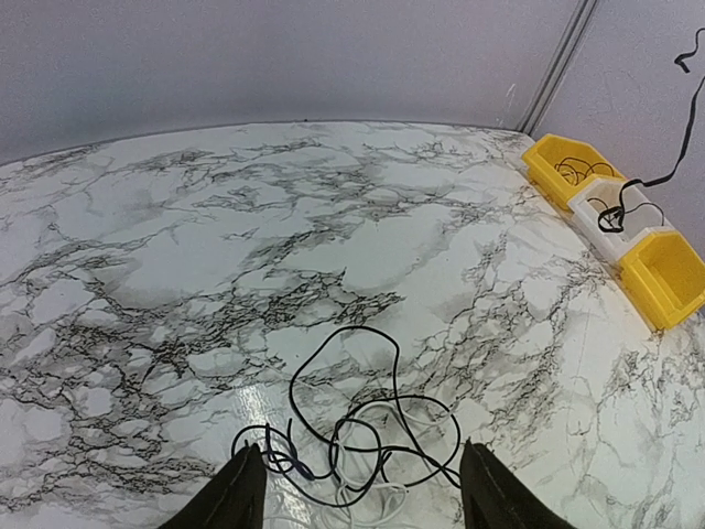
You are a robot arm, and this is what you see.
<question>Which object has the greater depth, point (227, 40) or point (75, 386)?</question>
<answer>point (227, 40)</answer>
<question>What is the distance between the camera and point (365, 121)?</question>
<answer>55.3cm</answer>
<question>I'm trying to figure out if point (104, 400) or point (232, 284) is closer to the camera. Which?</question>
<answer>point (104, 400)</answer>
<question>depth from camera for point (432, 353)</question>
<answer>29.1cm</answer>
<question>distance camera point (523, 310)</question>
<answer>35.0cm</answer>
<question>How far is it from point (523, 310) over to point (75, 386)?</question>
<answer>39.4cm</answer>
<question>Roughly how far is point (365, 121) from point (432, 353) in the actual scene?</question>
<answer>40.2cm</answer>
